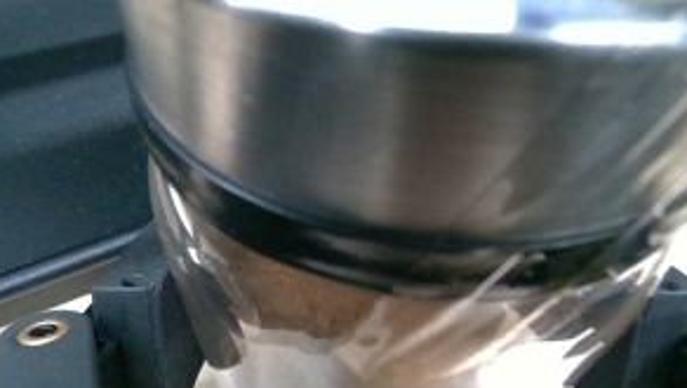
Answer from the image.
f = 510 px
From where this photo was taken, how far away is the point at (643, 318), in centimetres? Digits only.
7.3
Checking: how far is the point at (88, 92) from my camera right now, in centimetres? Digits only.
19.8
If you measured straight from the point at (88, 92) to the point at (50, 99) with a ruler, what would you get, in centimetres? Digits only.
1.4
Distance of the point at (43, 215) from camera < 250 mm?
Yes.
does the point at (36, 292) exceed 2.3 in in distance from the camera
Yes.
